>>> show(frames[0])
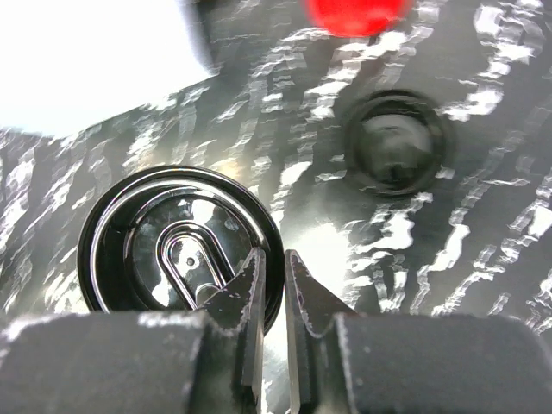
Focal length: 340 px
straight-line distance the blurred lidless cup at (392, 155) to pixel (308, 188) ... 11.5 cm
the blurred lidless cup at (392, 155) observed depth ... 27.1 cm
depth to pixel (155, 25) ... 26.9 cm
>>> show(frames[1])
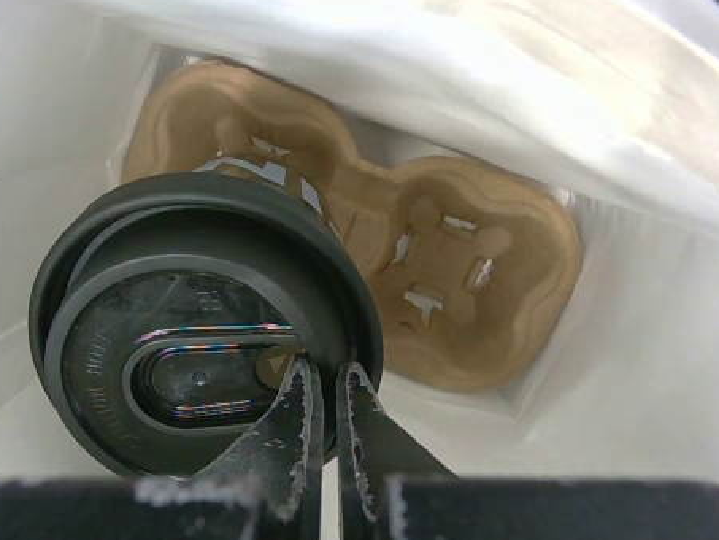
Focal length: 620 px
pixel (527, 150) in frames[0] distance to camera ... 31.5 cm
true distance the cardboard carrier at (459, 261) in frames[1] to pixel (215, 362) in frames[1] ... 21.4 cm
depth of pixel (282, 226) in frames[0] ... 37.7 cm
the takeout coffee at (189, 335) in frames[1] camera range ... 13.8 cm
